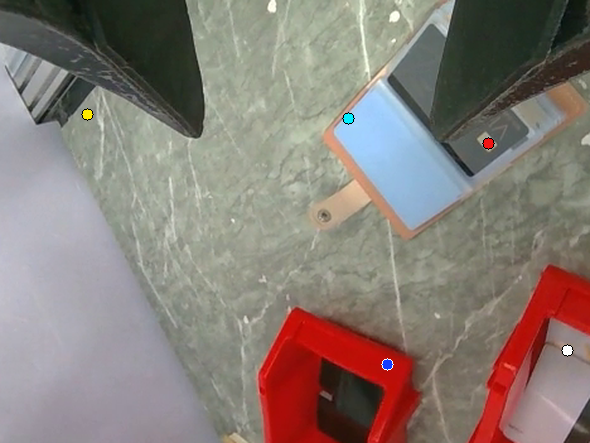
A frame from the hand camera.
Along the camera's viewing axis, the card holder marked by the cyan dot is 36 centimeters out.
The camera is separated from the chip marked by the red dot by 29 centimeters.
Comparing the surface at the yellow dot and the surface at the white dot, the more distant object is the surface at the yellow dot.
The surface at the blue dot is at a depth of 40 centimeters.
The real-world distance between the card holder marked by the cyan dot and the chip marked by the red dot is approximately 11 centimeters.
